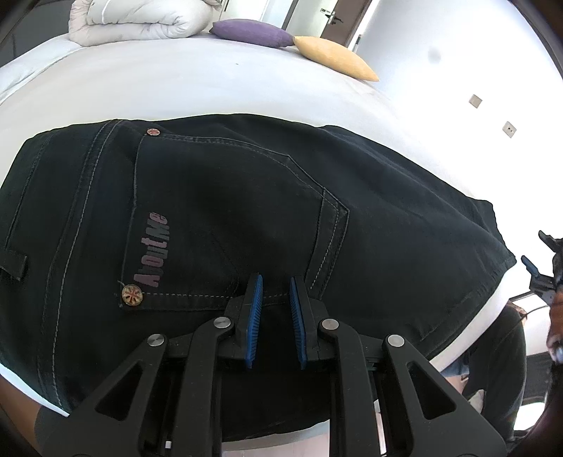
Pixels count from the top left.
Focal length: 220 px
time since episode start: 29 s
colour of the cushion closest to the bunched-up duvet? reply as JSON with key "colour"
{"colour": "purple"}
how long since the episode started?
29 s
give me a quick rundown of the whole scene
A black garment with pale stitching is spread over a white bed, with a two-fingered gripper reaching in from the bottom. Cushions and a bunched white duvet sit at the far end of the bed. Part of another gripper shows at the right edge, near a white wall with two small square plates.
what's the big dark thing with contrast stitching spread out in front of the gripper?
a black garment, likely trousers
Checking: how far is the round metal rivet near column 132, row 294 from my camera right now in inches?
3.8 in
